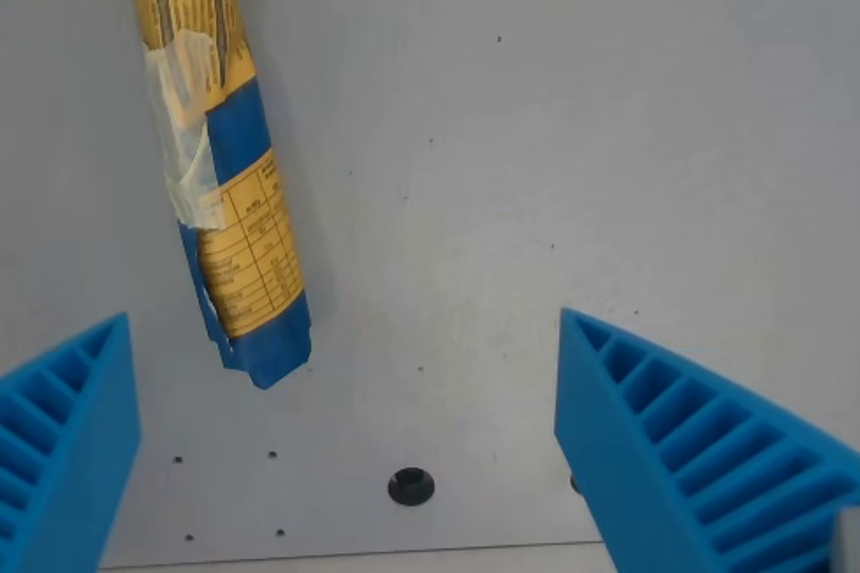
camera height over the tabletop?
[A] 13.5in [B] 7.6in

[A] 13.5in

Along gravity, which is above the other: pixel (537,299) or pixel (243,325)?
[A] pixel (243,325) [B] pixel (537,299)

[A] pixel (243,325)

